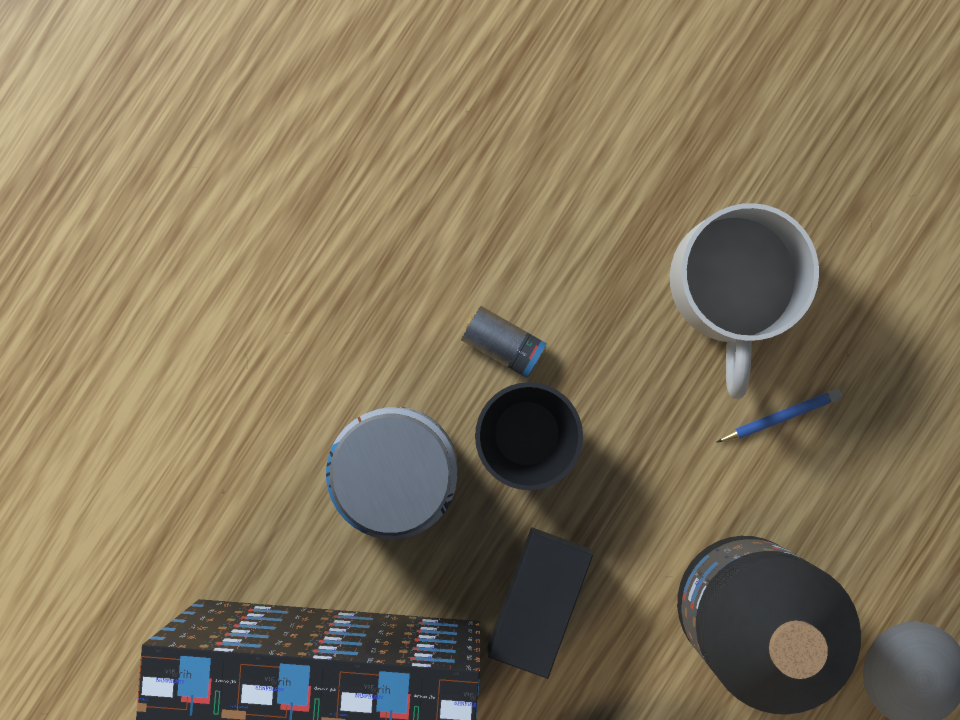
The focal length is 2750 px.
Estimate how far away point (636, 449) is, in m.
1.795
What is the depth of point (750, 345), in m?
1.704
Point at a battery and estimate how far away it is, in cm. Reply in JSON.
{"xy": [503, 341], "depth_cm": 176.9}
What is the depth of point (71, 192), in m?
1.795
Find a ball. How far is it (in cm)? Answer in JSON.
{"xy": [913, 672], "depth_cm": 172.8}
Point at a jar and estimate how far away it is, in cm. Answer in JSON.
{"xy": [392, 472], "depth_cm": 169.3}
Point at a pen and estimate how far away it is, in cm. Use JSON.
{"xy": [783, 415], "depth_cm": 178.7}
